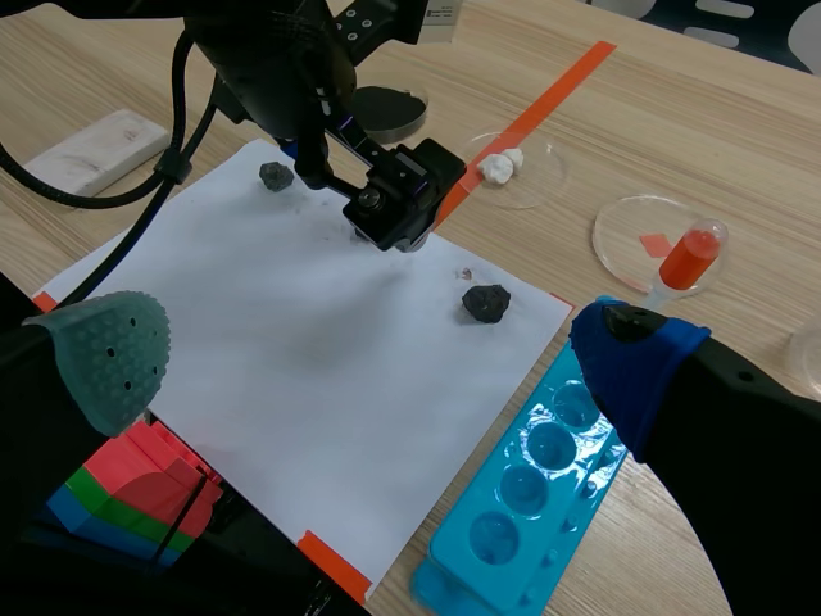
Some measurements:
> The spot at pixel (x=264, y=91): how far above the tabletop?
about 151 mm
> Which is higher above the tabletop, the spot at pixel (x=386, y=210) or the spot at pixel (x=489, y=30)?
the spot at pixel (x=386, y=210)
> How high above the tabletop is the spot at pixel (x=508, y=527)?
about 26 mm
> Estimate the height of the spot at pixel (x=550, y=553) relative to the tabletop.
about 20 mm
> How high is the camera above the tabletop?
about 281 mm
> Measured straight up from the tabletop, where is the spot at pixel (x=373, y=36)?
about 149 mm
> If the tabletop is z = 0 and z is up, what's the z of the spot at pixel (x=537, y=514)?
about 27 mm
